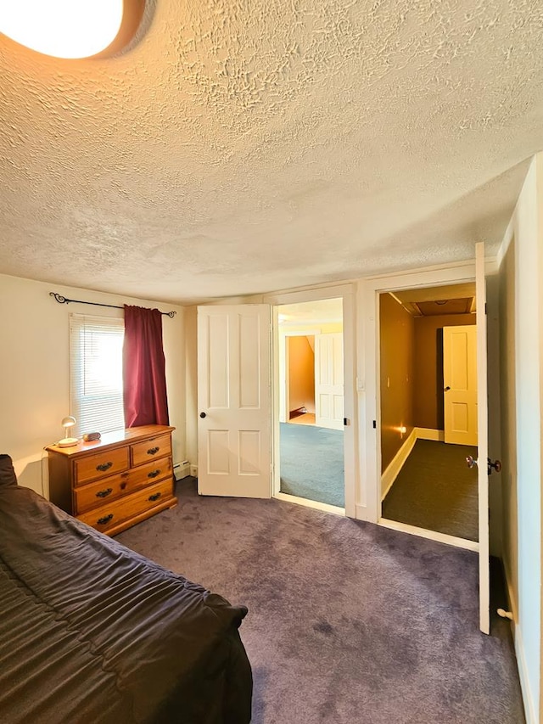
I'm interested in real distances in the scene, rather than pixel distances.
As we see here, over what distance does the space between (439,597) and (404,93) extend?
251 centimetres

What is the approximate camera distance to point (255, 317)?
329cm

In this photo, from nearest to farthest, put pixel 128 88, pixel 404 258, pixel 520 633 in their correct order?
pixel 128 88, pixel 520 633, pixel 404 258

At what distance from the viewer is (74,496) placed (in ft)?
7.77

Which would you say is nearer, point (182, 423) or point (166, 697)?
point (166, 697)

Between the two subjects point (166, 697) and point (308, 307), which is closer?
point (166, 697)

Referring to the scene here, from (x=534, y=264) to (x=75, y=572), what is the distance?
7.23ft

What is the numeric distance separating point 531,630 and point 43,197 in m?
2.65

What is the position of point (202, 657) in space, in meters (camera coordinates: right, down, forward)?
(-0.22, 0.95, 0.97)

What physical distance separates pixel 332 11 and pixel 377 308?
2.31 metres

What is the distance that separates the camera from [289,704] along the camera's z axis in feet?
4.31

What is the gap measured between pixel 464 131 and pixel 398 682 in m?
2.22

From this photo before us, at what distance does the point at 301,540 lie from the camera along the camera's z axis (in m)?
2.49

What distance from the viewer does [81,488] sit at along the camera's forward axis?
2412 mm

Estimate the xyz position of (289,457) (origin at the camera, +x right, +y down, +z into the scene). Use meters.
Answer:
(0.28, 1.48, 4.69)

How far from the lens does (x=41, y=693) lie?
2.69ft

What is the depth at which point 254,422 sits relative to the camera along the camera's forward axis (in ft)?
10.7

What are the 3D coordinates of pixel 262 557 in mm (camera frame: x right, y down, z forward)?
(-67, 1467, 2277)

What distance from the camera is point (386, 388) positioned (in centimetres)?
353

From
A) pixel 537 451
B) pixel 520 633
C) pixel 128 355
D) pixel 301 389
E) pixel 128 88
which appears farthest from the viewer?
pixel 301 389

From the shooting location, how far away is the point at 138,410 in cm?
332

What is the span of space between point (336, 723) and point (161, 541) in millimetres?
1708
